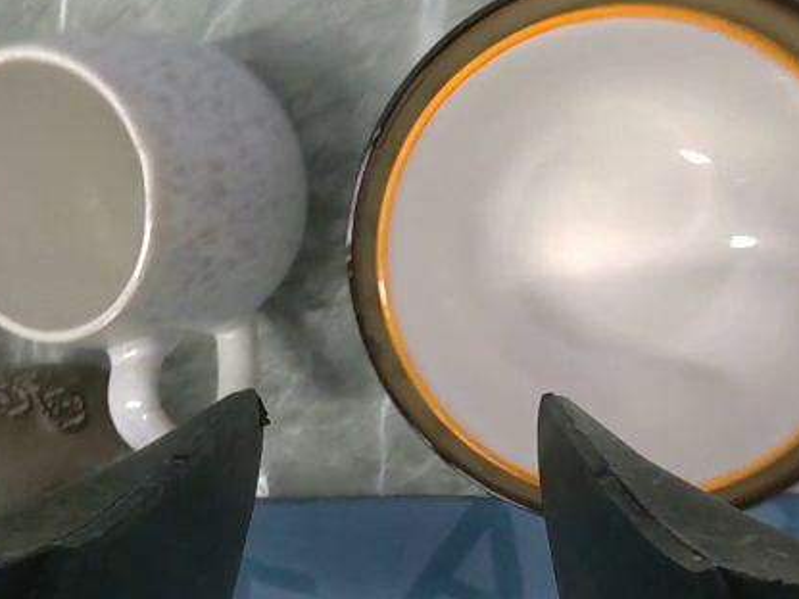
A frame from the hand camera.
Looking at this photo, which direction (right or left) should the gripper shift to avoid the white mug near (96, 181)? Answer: right
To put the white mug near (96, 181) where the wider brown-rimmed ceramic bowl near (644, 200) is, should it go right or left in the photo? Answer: right
